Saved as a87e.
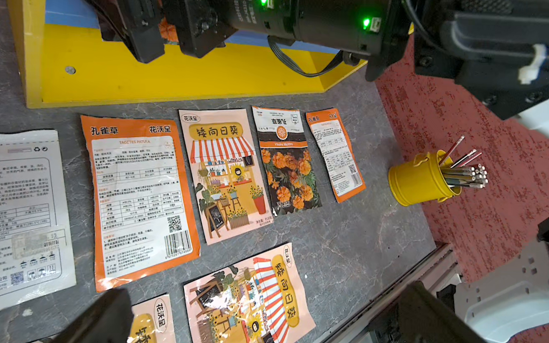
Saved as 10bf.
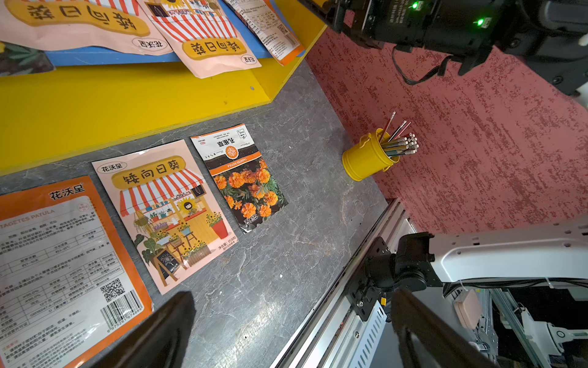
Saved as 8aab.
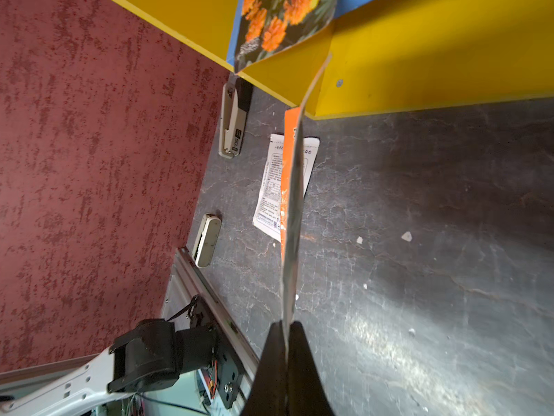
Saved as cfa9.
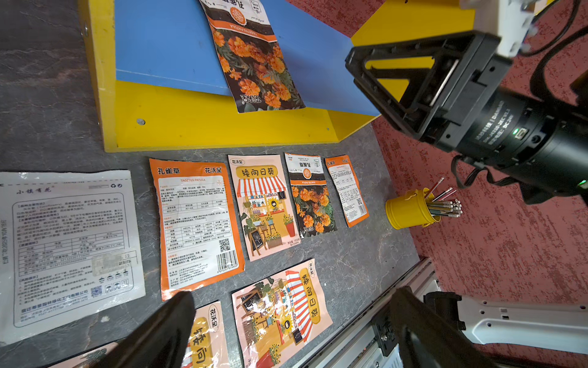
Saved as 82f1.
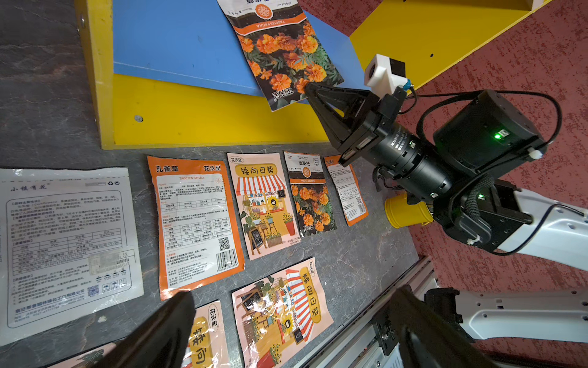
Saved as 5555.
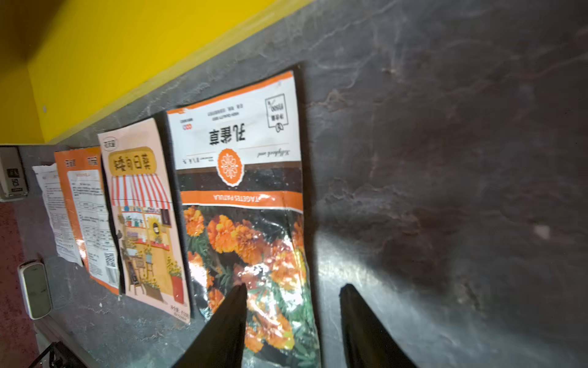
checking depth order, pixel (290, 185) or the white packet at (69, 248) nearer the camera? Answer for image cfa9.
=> the white packet at (69, 248)
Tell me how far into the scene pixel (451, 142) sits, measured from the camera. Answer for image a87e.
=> 29.0in
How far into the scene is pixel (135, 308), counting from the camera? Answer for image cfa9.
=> 9.2in
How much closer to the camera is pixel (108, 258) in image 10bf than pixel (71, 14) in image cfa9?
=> 2.1in
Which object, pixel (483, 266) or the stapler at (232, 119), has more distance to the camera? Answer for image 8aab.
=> the stapler at (232, 119)
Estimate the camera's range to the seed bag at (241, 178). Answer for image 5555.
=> 5.4in
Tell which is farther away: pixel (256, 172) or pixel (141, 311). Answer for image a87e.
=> pixel (256, 172)
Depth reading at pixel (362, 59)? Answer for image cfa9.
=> 6.3in
